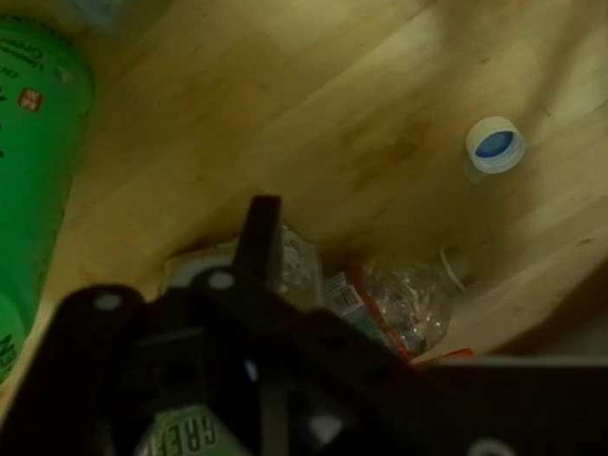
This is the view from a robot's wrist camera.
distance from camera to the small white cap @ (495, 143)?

36.2 cm

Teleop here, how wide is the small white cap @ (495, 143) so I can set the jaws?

3.2 cm

